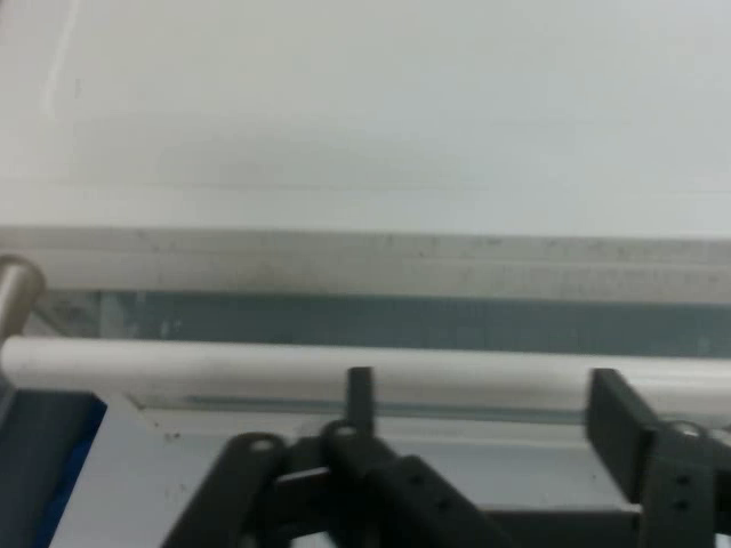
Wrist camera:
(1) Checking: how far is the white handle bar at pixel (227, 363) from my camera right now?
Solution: It's 25.9 centimetres away.
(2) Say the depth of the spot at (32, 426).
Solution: The depth is 57.6 centimetres.
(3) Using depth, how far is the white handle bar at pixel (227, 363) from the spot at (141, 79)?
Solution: That's roughly 14.0 centimetres.
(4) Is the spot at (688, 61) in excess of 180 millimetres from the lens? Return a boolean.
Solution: True
